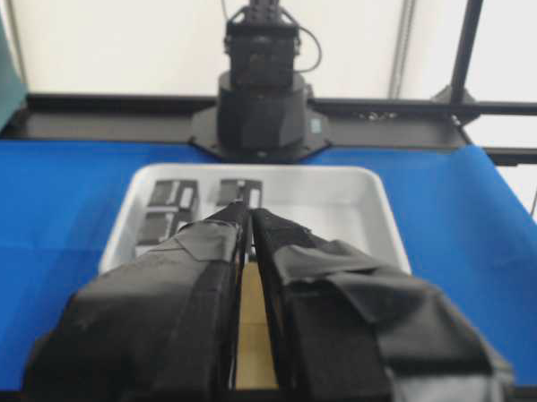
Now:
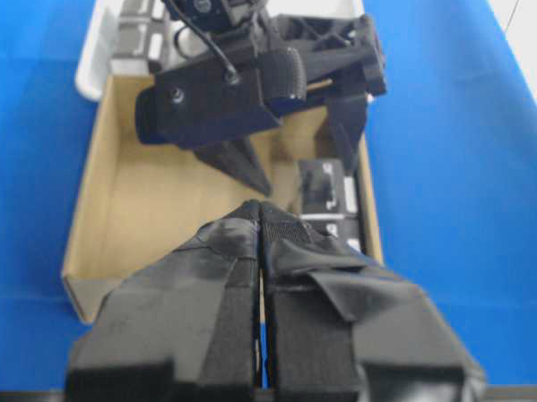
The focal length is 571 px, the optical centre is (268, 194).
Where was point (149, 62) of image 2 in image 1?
hidden
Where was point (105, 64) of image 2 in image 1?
[129, 250]
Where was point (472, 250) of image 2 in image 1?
out of view
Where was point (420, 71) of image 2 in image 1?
[451, 257]
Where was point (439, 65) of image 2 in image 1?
[471, 252]
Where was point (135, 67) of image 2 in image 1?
hidden
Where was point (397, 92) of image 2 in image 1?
[430, 279]
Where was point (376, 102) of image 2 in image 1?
hidden
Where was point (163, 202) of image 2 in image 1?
hidden
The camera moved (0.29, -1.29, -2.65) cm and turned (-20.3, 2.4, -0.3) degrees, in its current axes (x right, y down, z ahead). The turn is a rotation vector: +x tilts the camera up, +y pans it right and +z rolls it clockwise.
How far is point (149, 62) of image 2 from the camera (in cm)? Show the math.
Same point in image 1: hidden, so can't triangulate
Estimated depth ≈ 55.4 cm
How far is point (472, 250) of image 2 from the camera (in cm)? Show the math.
Same point in image 1: out of view, so can't triangulate
Estimated depth ≈ 49.8 cm
